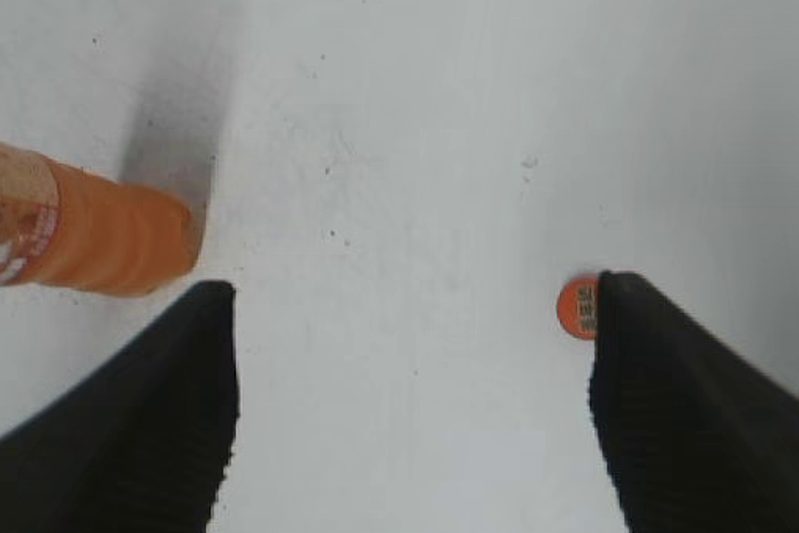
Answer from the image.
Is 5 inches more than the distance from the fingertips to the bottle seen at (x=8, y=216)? No
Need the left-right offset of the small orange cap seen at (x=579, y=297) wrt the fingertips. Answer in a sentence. The left/right displacement of the small orange cap seen at (x=579, y=297) relative to the tool tip is 3.2 inches to the right.
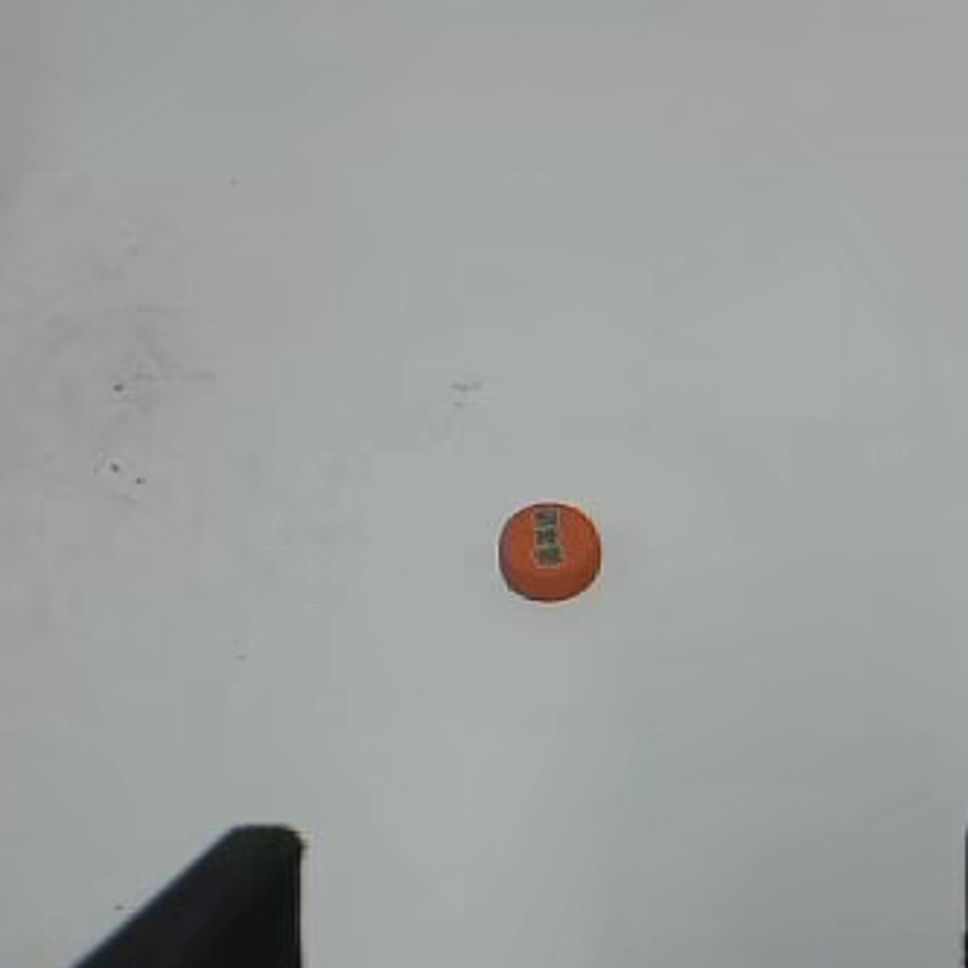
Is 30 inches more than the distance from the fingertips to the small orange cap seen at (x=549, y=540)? Yes
